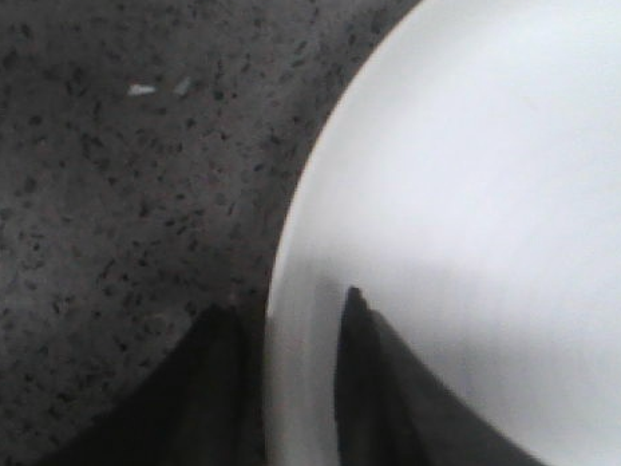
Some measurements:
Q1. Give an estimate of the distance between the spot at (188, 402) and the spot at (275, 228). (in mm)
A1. 55mm

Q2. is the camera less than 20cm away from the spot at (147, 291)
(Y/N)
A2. Y

